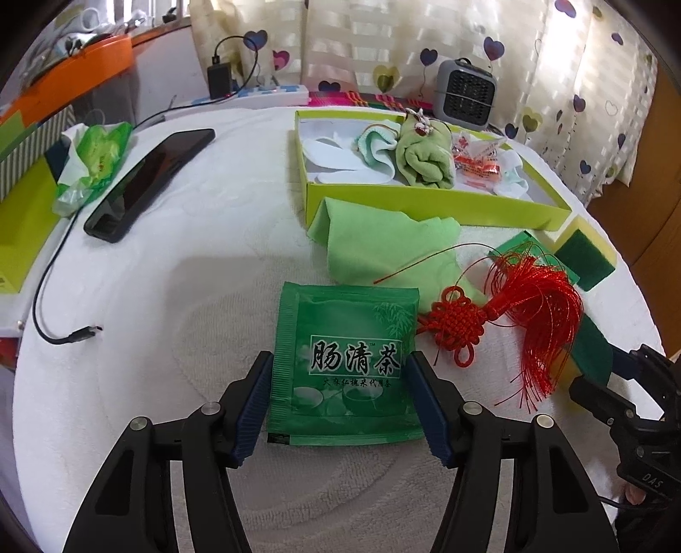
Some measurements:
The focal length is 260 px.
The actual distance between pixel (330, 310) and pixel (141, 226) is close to 7 in.
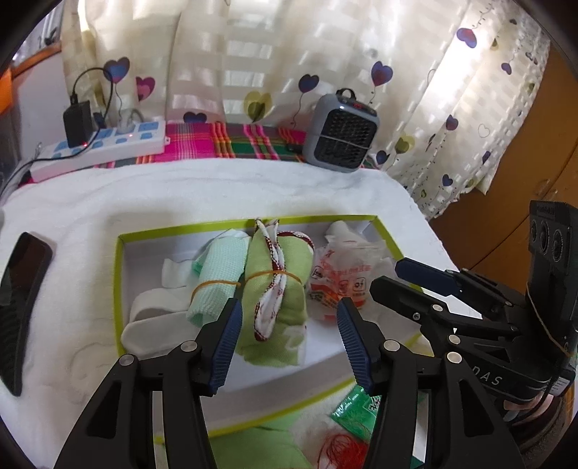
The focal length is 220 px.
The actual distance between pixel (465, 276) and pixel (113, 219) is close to 13 in.
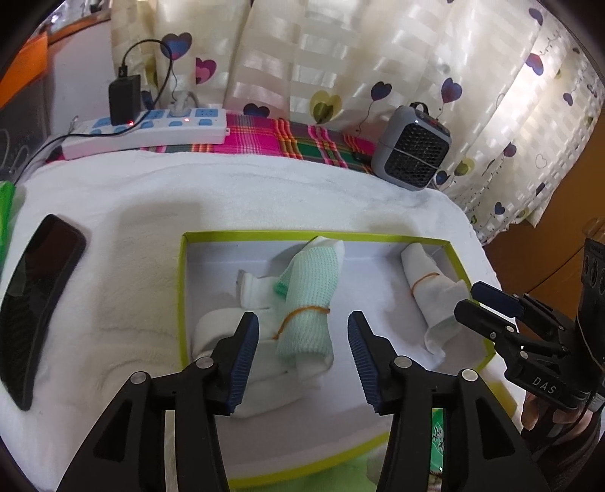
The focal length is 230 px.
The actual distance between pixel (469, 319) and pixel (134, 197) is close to 12 in.
